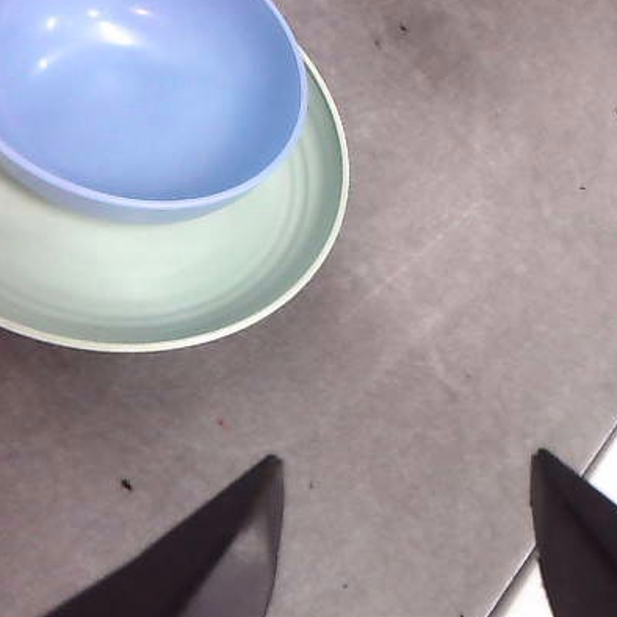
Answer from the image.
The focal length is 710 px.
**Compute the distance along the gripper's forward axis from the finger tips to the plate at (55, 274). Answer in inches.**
It's 6.3 in.

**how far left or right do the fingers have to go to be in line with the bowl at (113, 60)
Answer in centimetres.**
13.5 cm to the left, roughly.

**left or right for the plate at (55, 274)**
The answer is left.

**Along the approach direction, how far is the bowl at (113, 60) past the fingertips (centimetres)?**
Something like 23.6 cm.

